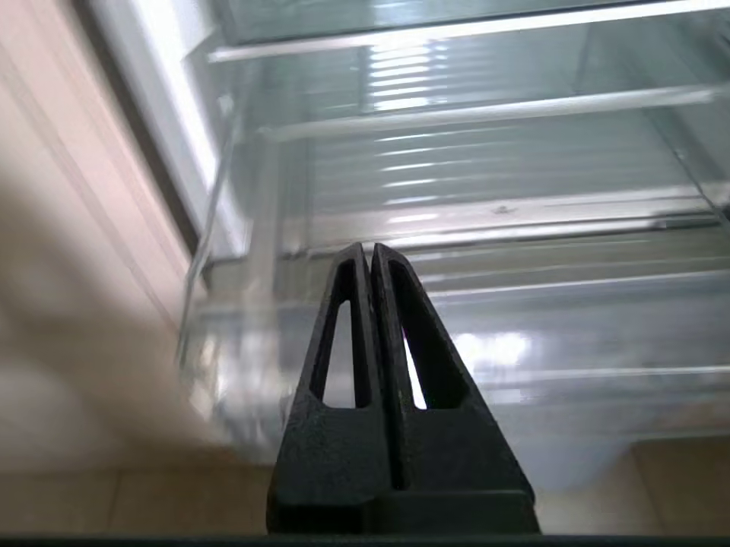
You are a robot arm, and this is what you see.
The distance between the lens and the surface at (0, 222) is 491 millimeters.
The estimated depth of the surface at (328, 191) from the camera is 504 millimeters.
The surface at (565, 199) appears at a camera distance of 491 millimeters.
The camera is separated from the surface at (109, 495) by 1138 millimeters.
In terms of distance to the camera, between the surface at (80, 259) and the surface at (727, 188) the larger belongs to the surface at (80, 259).
The range from the camera to the surface at (179, 270) is 574 millimeters.
